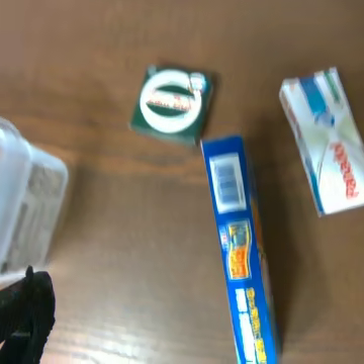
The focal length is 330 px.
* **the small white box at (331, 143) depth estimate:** 26cm
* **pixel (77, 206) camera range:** 33cm
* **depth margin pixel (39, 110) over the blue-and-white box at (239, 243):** 16cm
